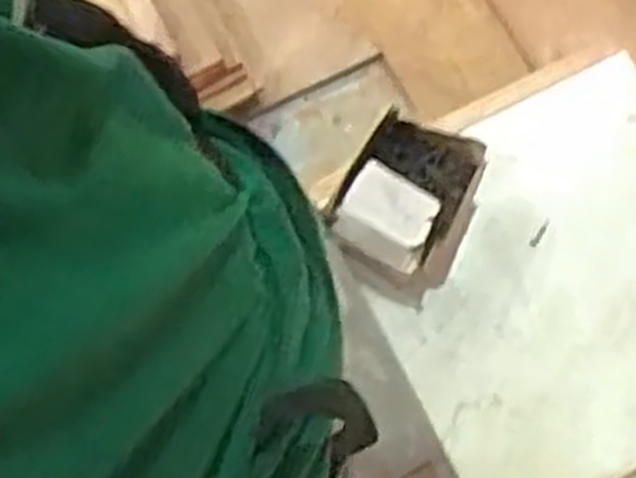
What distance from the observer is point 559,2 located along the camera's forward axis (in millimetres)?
1522

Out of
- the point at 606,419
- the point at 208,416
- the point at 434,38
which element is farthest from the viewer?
the point at 434,38

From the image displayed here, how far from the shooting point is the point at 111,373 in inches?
13.15

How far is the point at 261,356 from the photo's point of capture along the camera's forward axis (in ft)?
1.560

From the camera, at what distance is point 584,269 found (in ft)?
3.159

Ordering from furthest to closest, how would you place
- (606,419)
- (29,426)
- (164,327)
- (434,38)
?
(434,38)
(606,419)
(164,327)
(29,426)

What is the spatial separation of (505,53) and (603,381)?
684mm

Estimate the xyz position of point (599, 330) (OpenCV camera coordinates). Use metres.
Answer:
(0.259, 0.085, 0.946)

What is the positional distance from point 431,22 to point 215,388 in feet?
3.856

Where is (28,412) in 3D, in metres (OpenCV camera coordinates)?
(-0.077, 0.046, 0.289)

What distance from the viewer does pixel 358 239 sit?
91.7cm

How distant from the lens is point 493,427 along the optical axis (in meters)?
0.941

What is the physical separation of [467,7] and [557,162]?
1.929 feet

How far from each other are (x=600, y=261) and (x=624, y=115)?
14.5 centimetres

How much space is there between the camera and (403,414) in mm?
1378

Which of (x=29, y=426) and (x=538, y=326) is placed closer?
(x=29, y=426)

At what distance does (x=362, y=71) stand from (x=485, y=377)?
69.1cm

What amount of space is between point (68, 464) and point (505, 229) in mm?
717

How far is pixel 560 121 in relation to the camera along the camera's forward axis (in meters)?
0.988

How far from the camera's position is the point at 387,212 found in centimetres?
90.7

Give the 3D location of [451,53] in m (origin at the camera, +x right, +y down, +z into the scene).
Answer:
(0.195, -0.272, 1.507)

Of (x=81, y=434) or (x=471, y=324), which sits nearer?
(x=81, y=434)

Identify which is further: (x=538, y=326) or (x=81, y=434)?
(x=538, y=326)
